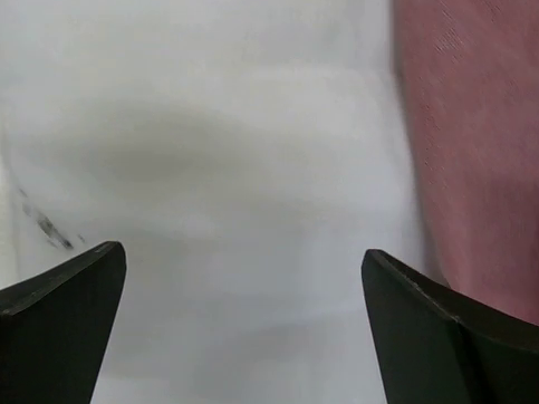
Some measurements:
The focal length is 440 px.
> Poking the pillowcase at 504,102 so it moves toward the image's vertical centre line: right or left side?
right
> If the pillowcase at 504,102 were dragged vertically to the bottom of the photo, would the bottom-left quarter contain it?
no
